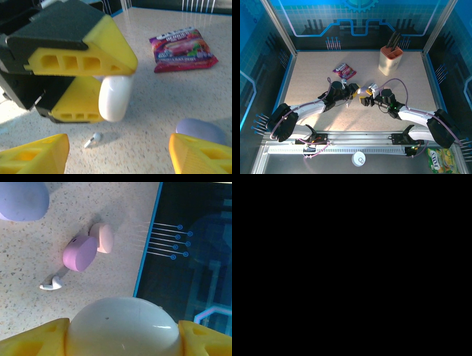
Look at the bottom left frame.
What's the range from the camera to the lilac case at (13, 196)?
Roughly 16.0 centimeters.
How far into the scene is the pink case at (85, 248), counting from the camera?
Roughly 28.0 centimeters.
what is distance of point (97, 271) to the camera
Roughly 38.7 centimeters.
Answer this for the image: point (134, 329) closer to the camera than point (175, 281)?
Yep.
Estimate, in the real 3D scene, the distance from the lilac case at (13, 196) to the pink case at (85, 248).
Roughly 13.1 centimeters.
